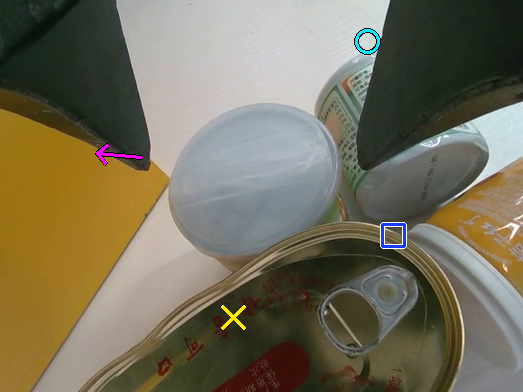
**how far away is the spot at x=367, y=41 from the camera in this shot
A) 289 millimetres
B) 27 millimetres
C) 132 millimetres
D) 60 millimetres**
A

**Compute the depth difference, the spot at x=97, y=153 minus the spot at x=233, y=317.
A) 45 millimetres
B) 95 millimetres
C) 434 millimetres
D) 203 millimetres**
B

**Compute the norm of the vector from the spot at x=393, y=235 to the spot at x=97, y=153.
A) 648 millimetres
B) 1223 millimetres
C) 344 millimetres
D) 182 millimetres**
D

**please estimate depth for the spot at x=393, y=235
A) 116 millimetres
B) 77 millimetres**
A

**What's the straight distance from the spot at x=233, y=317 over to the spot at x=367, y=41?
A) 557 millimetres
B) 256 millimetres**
B

